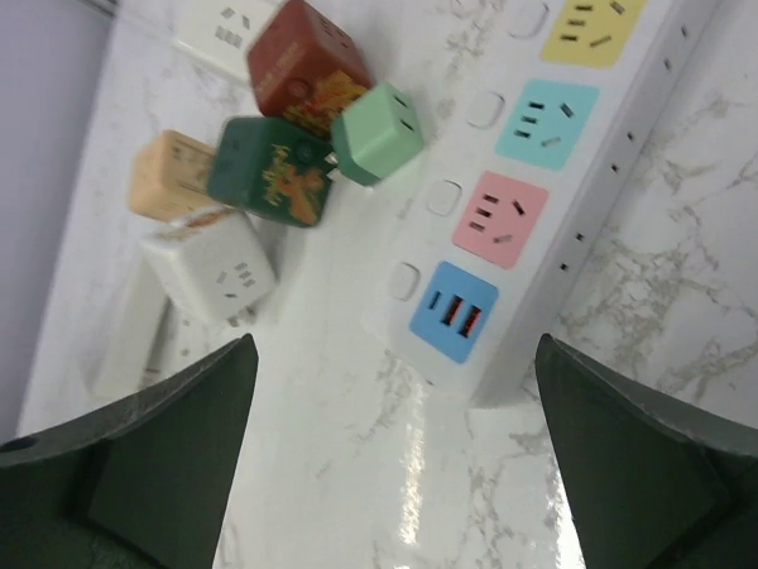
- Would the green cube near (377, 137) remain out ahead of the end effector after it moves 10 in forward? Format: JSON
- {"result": false}
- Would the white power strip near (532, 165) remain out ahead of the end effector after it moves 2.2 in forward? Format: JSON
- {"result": true}
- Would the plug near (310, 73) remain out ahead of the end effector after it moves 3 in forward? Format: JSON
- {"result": true}
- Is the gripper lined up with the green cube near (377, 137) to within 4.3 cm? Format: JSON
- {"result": true}
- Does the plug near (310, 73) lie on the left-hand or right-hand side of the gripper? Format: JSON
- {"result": "left"}
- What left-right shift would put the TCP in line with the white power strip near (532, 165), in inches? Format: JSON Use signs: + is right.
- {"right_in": 2.1}
